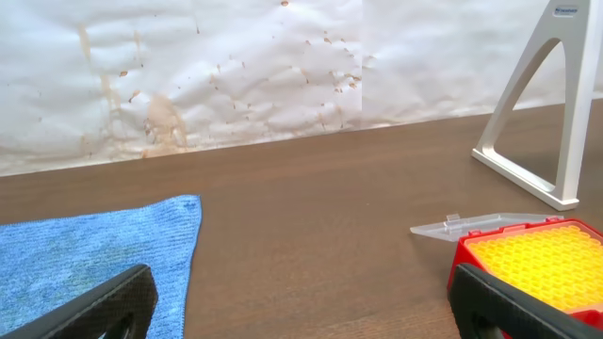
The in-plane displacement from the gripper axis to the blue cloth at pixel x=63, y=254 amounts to 28.6 cm to the left and 17.4 cm down.
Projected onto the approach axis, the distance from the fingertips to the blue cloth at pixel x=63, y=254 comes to 18.6 cm.
